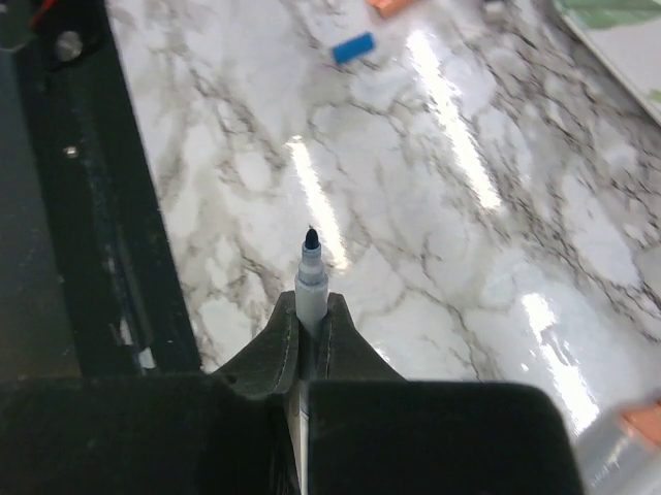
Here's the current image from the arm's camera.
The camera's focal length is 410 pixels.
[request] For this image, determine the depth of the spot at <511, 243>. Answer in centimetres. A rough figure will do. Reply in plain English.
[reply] About 25 centimetres from the camera.
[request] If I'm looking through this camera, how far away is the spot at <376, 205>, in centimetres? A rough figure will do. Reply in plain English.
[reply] Roughly 28 centimetres.
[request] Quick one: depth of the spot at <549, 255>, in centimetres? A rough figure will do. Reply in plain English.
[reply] Roughly 25 centimetres.
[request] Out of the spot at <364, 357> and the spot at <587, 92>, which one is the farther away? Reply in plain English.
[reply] Farther: the spot at <587, 92>
